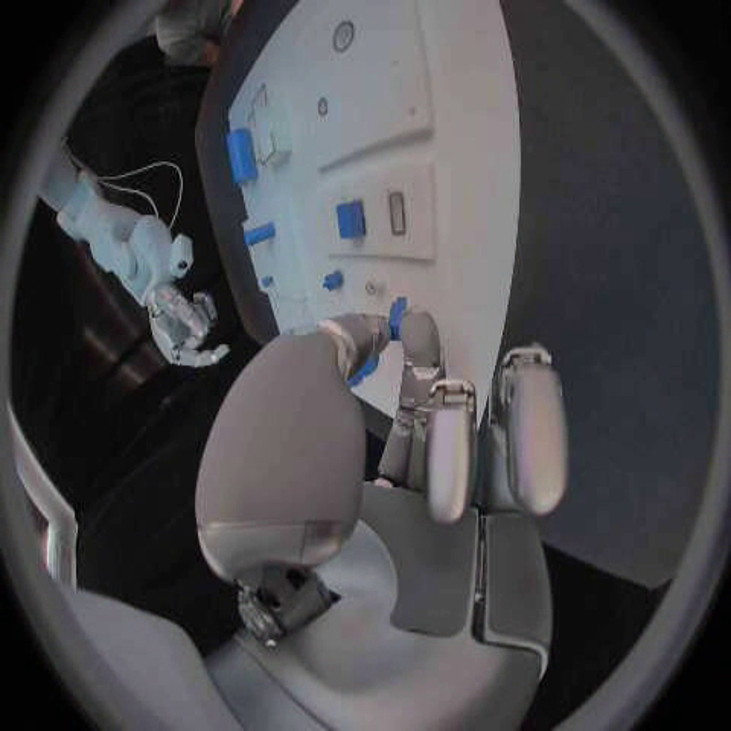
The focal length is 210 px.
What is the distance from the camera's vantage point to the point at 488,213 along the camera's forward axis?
9.6 centimetres

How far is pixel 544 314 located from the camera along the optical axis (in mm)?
99

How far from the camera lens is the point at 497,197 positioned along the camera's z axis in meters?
0.088

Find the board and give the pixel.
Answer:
(381, 92)

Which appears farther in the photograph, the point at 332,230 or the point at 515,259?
the point at 332,230

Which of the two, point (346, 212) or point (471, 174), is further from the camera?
point (346, 212)

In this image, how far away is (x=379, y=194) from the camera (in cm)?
12.8

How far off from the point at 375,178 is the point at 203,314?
318mm

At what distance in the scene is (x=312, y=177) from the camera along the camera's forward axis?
162mm

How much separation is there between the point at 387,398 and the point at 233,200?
408mm

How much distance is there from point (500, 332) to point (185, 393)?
1.243 m

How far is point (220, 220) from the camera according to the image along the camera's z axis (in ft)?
1.276

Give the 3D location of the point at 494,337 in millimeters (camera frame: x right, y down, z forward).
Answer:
(89, -16, 129)

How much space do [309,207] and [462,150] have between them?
15.2 centimetres

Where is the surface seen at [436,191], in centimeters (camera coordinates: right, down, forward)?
(4.3, -8.9, 10.9)

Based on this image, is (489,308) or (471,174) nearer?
(471,174)

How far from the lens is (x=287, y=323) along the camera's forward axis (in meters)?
0.343

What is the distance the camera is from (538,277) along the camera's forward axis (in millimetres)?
93
